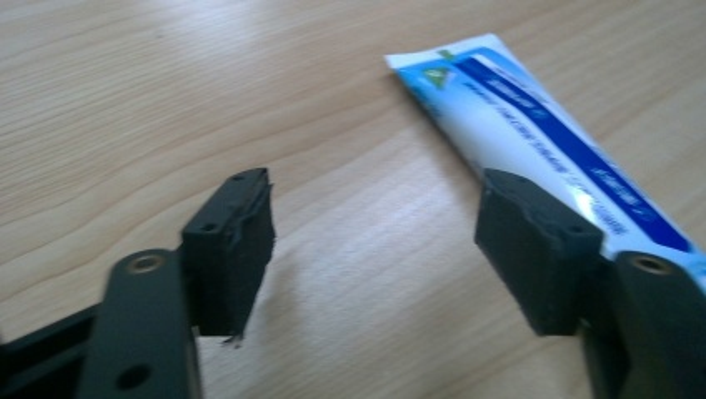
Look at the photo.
Would you say point column 423, row 162 or the tube at pixel column 535, row 140 is farther from the camera? Answer: point column 423, row 162
Compute the depth of point column 340, row 105 in camera coordinates. Roughly is fine. Answer: 162 millimetres
What's farther from the viewpoint: point column 363, row 245 or point column 463, row 50? Answer: point column 463, row 50
For this image, is the camera closer to point column 598, row 93 or not, when compared with point column 363, row 326? True or false? Answer: false
What's the depth of point column 188, row 280 in this frame? Roughly is fine. Answer: 72 millimetres
